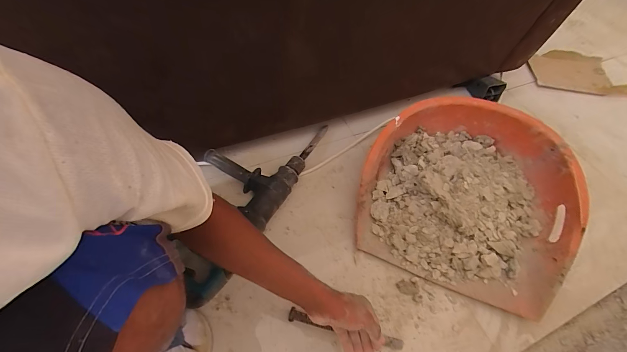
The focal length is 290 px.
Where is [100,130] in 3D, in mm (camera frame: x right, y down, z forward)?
(-134, -29, 181)

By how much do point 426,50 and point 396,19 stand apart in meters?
0.16

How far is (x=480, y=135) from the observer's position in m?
0.73

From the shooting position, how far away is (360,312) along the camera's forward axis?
1.418 feet

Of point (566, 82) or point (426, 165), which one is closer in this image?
point (426, 165)

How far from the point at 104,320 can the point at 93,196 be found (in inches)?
2.75

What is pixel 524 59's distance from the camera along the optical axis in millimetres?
926

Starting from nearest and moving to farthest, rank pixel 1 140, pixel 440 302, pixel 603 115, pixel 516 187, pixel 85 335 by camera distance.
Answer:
pixel 1 140 → pixel 85 335 → pixel 440 302 → pixel 516 187 → pixel 603 115

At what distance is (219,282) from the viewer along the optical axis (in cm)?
51.7

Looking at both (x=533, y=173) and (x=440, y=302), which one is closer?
(x=440, y=302)

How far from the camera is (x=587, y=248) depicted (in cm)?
70.1

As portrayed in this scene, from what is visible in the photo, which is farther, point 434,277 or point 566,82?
point 566,82

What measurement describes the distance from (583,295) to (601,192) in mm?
318

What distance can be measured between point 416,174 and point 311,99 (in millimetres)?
308

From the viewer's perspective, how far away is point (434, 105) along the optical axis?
0.69 metres

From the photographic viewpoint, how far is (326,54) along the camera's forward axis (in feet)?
2.02

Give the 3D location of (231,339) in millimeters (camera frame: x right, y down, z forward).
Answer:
(-153, 304, 537)

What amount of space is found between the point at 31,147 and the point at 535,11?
1031 mm

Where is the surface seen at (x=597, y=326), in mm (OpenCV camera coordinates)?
(615, 326, 626)

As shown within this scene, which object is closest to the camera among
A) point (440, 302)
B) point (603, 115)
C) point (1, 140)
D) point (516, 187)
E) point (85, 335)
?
point (1, 140)

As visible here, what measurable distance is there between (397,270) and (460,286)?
0.13 meters

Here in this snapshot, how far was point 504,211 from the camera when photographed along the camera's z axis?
2.097 feet

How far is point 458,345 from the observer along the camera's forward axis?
0.56 meters
